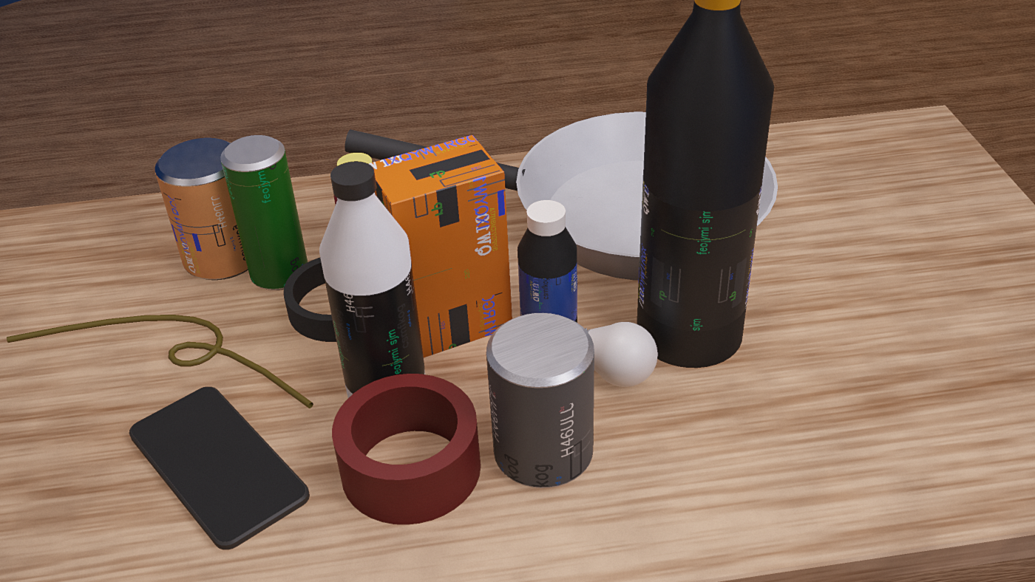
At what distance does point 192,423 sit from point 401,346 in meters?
0.177

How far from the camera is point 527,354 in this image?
2.410 ft

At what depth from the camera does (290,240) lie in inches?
37.19

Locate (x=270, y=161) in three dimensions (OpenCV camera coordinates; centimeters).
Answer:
(-20.3, -10.7, 89.3)

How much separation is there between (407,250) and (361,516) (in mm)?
193

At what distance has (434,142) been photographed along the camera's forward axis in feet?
7.668

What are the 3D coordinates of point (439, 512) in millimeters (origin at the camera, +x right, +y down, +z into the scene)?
(-55, 157, 766)

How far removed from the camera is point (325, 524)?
2.521ft

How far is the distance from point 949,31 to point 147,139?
190.5 centimetres

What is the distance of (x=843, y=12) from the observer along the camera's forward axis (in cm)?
274.0

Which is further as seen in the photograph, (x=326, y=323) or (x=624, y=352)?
(x=326, y=323)

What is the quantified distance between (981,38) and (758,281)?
1975mm

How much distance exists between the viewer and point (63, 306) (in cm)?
96.6

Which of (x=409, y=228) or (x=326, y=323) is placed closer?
(x=409, y=228)

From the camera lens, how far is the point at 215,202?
93.3 cm

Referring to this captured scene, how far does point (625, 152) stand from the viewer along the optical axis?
3.622 ft

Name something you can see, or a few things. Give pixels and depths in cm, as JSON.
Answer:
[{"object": "bottle", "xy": [548, 263], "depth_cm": 84.9}, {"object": "box", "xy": [452, 238], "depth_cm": 83.6}]

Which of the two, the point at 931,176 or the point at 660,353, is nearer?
the point at 660,353
